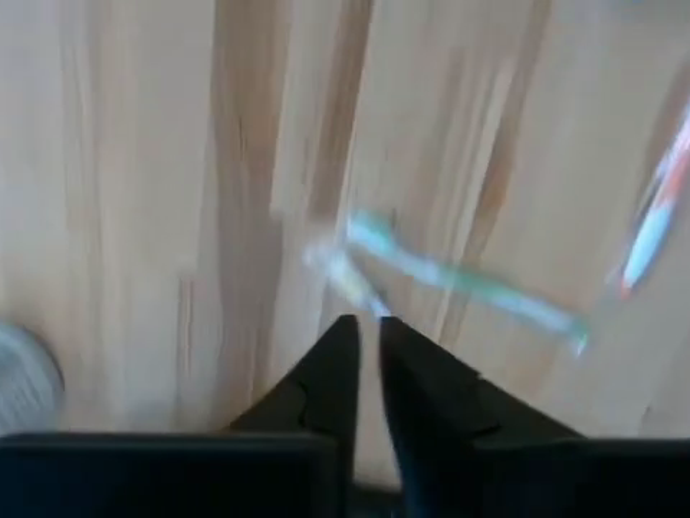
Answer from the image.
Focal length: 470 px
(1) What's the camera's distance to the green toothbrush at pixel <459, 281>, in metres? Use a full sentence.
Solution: Along the camera's viewing axis, the green toothbrush at pixel <459, 281> is 0.320m out.
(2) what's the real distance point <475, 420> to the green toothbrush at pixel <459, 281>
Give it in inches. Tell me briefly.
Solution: Straight-line distance, point <475, 420> to the green toothbrush at pixel <459, 281>: 10.5in.
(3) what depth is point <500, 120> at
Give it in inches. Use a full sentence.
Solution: Point <500, 120> is at a depth of 11.2in.
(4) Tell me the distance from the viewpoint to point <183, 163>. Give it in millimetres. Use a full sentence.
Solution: From the lens, point <183, 163> is about 286mm away.
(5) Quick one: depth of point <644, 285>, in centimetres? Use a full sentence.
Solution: The distance from the camera to point <644, 285> is 32.7cm.
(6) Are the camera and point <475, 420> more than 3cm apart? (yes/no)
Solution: yes
